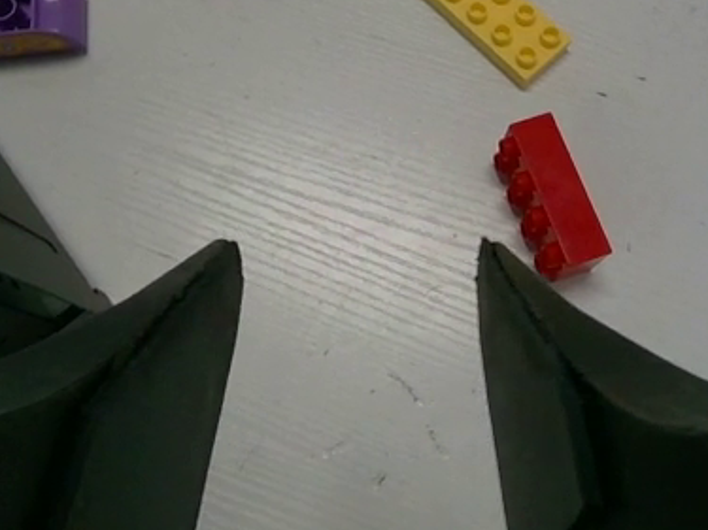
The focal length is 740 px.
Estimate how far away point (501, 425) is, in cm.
12.4
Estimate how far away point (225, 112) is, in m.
0.341
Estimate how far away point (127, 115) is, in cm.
33.9
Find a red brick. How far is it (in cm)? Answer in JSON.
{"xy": [554, 197], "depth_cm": 29.6}
